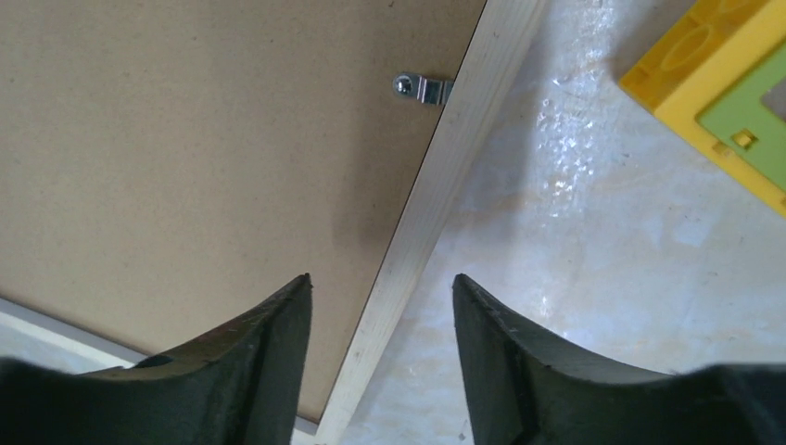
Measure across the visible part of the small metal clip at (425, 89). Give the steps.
Physical span ≈ 2.0 cm
Opposite edges: (393, 83), (450, 94)
Apparent span = sqrt((450 - 393)^2 + (94 - 83)^2) = 58 px
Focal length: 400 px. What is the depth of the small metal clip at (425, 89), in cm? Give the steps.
Distance from the camera = focal length * physical span / apparent span = 400 * 2.0 / 58 = 13.8 cm
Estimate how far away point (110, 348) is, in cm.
23.7
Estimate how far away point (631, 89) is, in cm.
11.5
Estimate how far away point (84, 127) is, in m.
0.17
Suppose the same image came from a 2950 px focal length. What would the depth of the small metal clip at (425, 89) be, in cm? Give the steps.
Distance from the camera = focal length * physical span / apparent span = 2950 * 2.0 / 58 = 101.7 cm
